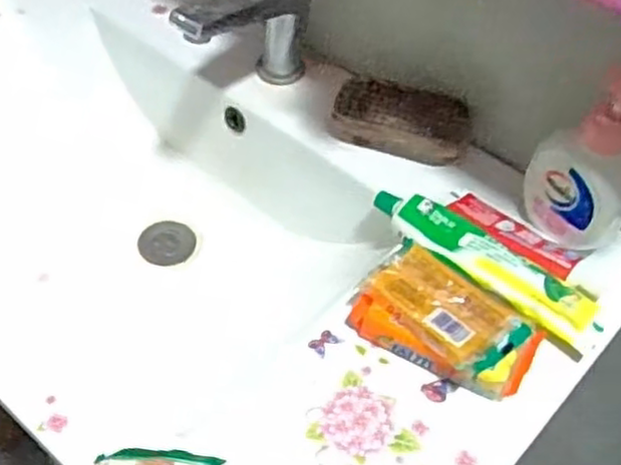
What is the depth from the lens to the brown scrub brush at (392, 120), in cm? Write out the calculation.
Edge pixels: (333, 103), (470, 137)
Physical span across the line of sight ≈ 12.8 cm
Span in the image = √((470 − 333)² + (137 − 103)²) = 141 px
Focal length ≈ 730 px
Distance from the camera = focal length × physical span / span in the image = 730 × 12.8 / 141 = 66.3 cm
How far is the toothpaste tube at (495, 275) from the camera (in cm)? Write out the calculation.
Edge pixels: (381, 190), (596, 333)
Physical span across the line of sight ≈ 20.3 cm
Span in the image = √((596 − 381)² + (333 − 190)²) = 258 px
Distance from the camera = focal length × physical span / span in the image = 730 × 20.3 / 258 = 57.4 cm
